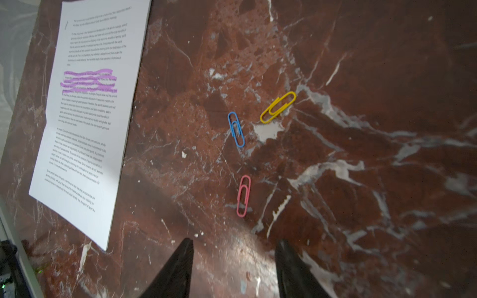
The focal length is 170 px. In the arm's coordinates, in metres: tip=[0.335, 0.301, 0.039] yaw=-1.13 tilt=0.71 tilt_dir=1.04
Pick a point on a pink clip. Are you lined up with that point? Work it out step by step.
Pink clip: pixel (243, 196)
Going straight down, the gripper lands at: (252, 229)
Gap right in the image ≈ -0.007 m
Gap up in the image ≈ 0.021 m
Image right, in the arm's axes = (cos(yaw), sin(yaw)) = (cos(-1.13), sin(-1.13)) = (0.427, -0.904)
Image up, in the arm's axes = (-sin(yaw), cos(yaw)) = (0.904, 0.427)
Move = gap right × image right + gap up × image up = -0.007 × (0.427, -0.904) + 0.021 × (0.904, 0.427) = (0.016, 0.015) m
Target = tip + move = (0.335, 0.301) + (0.016, 0.015) = (0.351, 0.316) m
Length of the move = √(0.016² + 0.015²) = 0.022 m
Lined up (within 0.02 m)? 0.022 ≥ 0.02, so no
